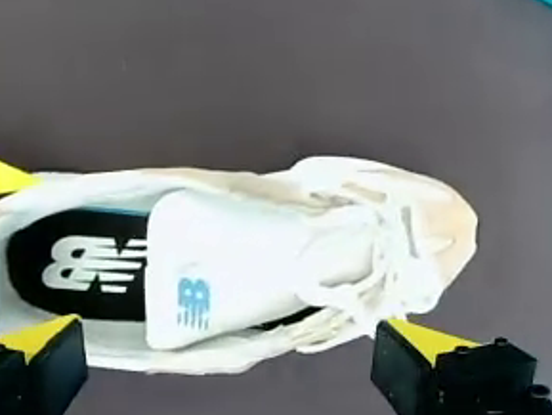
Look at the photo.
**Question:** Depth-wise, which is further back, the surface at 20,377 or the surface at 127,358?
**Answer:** The surface at 127,358

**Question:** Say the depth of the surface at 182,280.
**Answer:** 16.0 cm

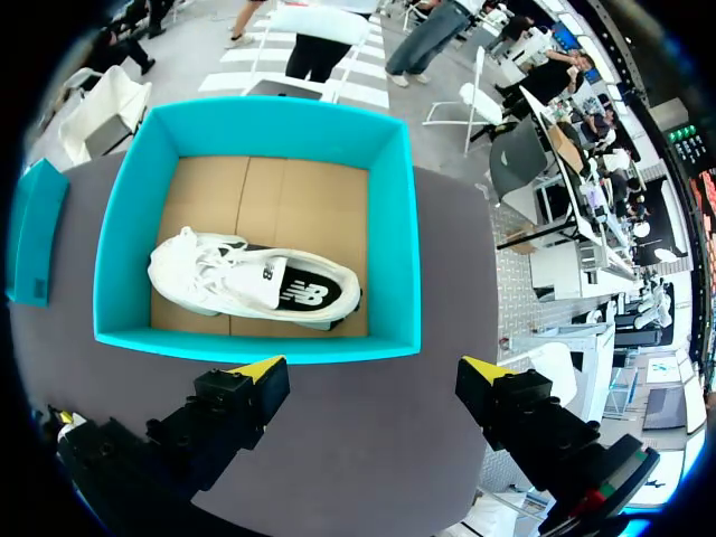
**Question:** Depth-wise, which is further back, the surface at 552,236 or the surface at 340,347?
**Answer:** The surface at 552,236

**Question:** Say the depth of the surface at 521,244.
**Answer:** 154.1 cm

